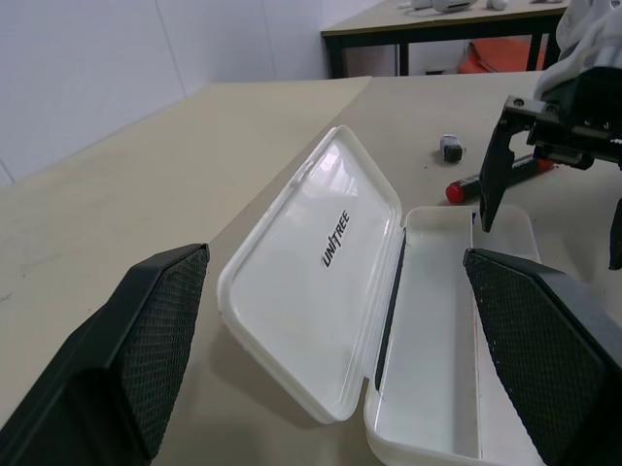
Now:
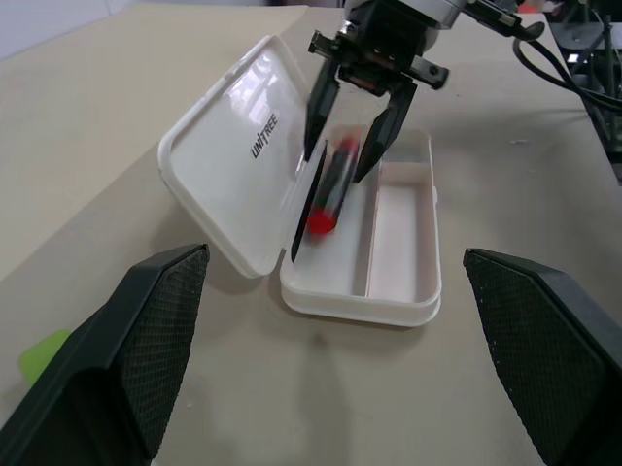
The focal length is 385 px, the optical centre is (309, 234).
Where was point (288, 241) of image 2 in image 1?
[370, 365]
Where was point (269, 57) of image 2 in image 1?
[337, 149]
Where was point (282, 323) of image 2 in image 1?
out of view
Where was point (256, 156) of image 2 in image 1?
[328, 264]
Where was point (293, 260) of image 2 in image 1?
[378, 391]
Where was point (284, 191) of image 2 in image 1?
[360, 300]
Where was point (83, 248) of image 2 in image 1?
hidden
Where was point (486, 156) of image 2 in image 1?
[602, 238]
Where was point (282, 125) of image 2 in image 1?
[354, 221]
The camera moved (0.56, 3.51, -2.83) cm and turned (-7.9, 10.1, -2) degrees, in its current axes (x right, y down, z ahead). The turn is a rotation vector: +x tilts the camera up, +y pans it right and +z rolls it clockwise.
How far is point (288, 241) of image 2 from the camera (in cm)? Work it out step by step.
Match in image 1: (370, 365)
Lens distortion: small
Corrected for the turn = (370, 365) rotated by (7.9, -10.1, 2) degrees = (297, 308)
Parallax in y = 308 - 241 = 67 px
Pixels from centre = 308 - 234 = 74 px
Depth = (focal length * move down - pixels from centre * move ahead) / parallax = (385 * 3.51 - 74 * (-2.83)) / 67 = (1351.35 - (-209.42)) / 67 = 1560.77 / 67 = 23.3 cm
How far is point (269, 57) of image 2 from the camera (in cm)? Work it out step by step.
Match in image 1: (337, 149)
Lens distortion: small
Corrected for the turn = (337, 149) rotated by (7.9, -10.1, 2) degrees = (273, 91)
Parallax in y = 91 - 57 = 34 px
Pixels from centre = 91 - 234 = -143 px
Depth = (focal length * move down - pixels from centre * move ahead) / parallax = (385 * 3.51 - (-143) * (-2.83)) / 34 = (1351.35 - 404.69) / 34 = 946.66 / 34 = 27.8 cm
